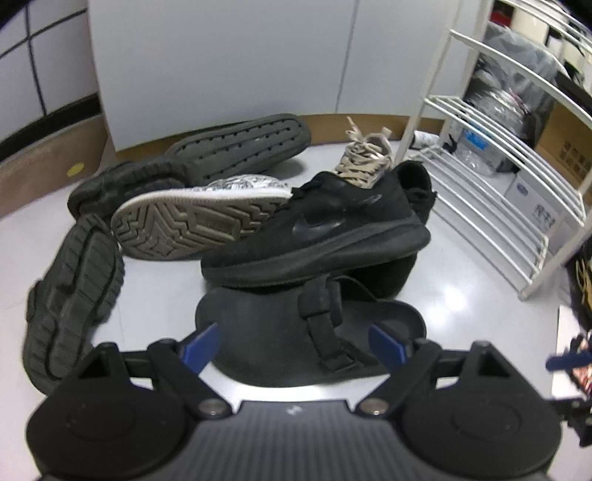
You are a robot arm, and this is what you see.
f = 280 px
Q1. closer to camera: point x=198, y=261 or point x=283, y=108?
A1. point x=198, y=261

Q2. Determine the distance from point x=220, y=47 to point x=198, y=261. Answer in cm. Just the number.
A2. 37.7

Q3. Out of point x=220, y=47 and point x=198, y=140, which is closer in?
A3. point x=220, y=47

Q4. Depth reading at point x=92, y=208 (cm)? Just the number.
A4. 36.9

